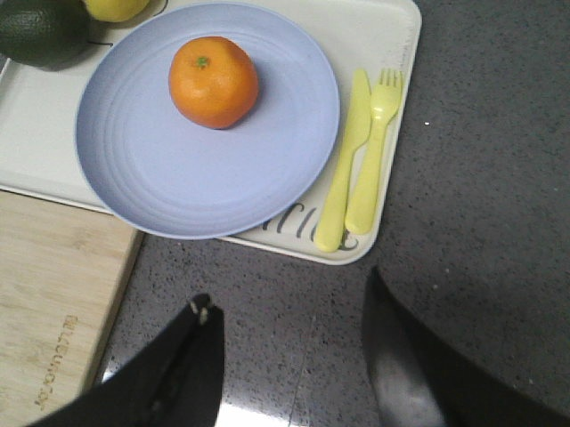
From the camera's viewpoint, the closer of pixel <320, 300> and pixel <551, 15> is pixel <320, 300>.
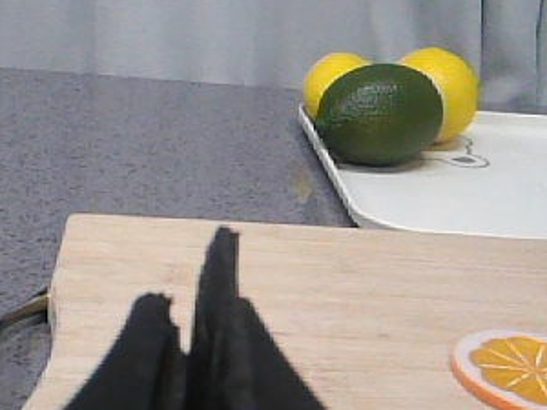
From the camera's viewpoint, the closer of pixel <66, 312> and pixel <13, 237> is pixel <66, 312>.
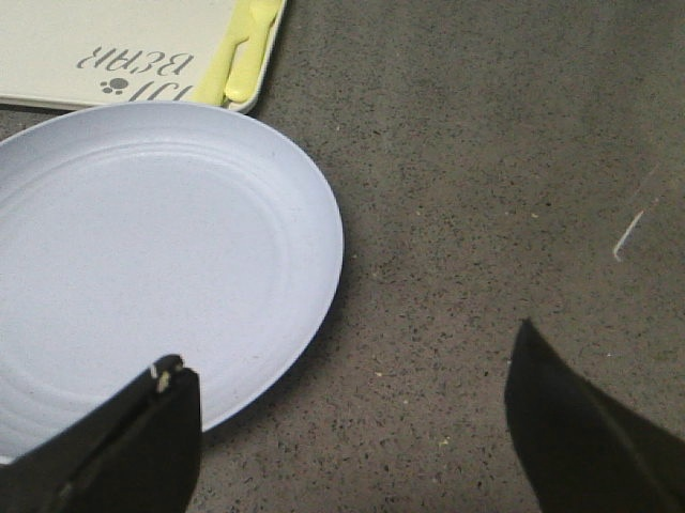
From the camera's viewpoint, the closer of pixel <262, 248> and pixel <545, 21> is pixel <262, 248>.
